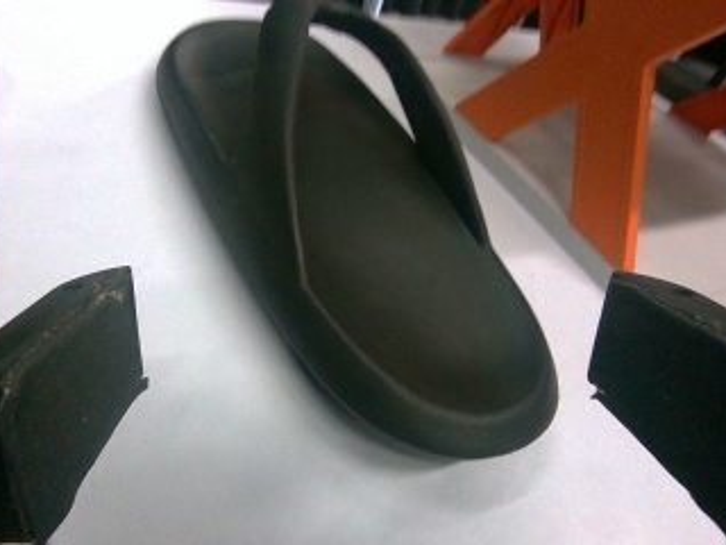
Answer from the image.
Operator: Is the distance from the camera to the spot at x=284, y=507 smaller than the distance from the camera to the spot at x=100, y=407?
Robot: no
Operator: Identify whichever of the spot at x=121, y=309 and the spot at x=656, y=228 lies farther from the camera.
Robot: the spot at x=656, y=228
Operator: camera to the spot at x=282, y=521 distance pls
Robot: 5 inches
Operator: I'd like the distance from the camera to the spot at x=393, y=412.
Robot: 5 inches
